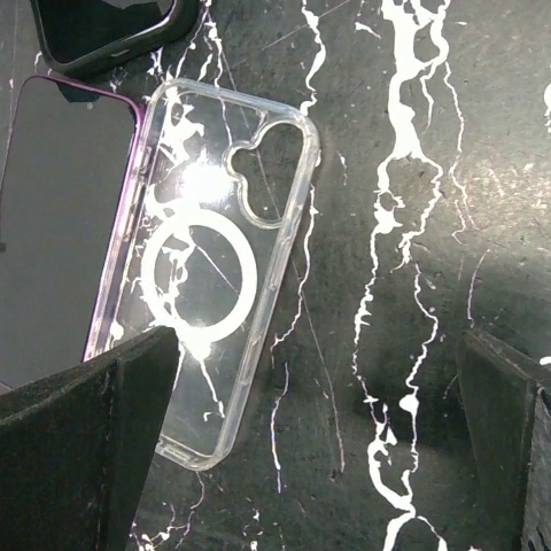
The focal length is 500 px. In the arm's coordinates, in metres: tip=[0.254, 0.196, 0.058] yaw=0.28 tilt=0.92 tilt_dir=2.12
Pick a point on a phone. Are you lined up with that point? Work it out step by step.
Phone: pixel (98, 33)
Going straight down, the gripper lands at: (356, 326)
Gap right in the picture ~ -0.109 m
Gap up in the picture ~ 0.123 m
Picture right, in the arm's axes = (cos(yaw), sin(yaw)) = (cos(0.28), sin(0.28)) = (0.961, 0.276)
Picture up, in the arm's axes = (-sin(yaw), cos(yaw)) = (-0.276, 0.961)
Move = gap right * picture right + gap up * picture up = -0.109 * (0.961, 0.276) + 0.123 * (-0.276, 0.961) = (-0.139, 0.088) m
Target = tip + move = (0.254, 0.196) + (-0.139, 0.088) = (0.115, 0.284) m
Distance to move = sqrt((-0.139)**2 + 0.088**2) = 0.165 m
Lined up (within 0.02 m)? 0.165 >= 0.02, so no
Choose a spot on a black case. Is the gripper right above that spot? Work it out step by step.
Black case: pixel (176, 25)
Going straight down, the gripper lands at: (356, 326)
Gap right in the picture ~ -0.072 m
Gap up in the picture ~ 0.122 m
Picture right, in the arm's axes = (cos(yaw), sin(yaw)) = (cos(0.28), sin(0.28)) = (0.961, 0.276)
Picture up, in the arm's axes = (-sin(yaw), cos(yaw)) = (-0.276, 0.961)
Move = gap right * picture right + gap up * picture up = -0.072 * (0.961, 0.276) + 0.122 * (-0.276, 0.961) = (-0.103, 0.097) m
Target = tip + move = (0.254, 0.196) + (-0.103, 0.097) = (0.151, 0.293) m
Distance to move = sqrt((-0.103)**2 + 0.097**2) = 0.141 m
Lined up (within 0.02 m)? 0.141 >= 0.02, so no
